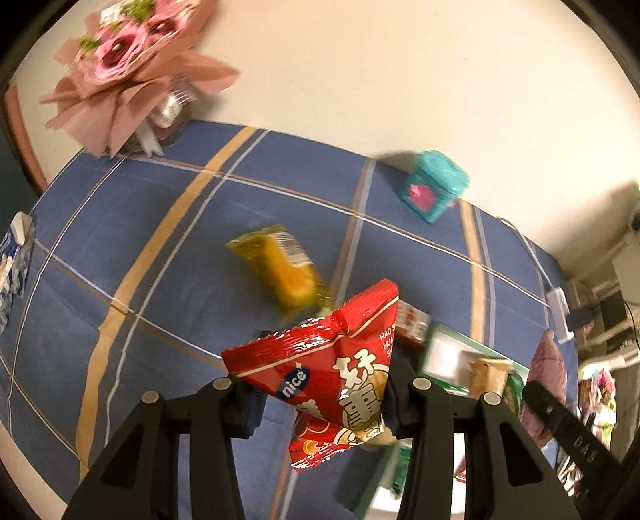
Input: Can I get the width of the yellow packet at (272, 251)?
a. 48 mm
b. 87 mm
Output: a. 48 mm
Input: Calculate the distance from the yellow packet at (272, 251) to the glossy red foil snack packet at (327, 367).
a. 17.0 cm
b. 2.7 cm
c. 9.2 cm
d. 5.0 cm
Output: a. 17.0 cm
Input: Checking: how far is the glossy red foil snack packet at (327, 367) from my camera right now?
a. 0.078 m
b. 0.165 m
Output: a. 0.078 m
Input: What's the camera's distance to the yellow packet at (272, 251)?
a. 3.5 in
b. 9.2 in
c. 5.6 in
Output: b. 9.2 in
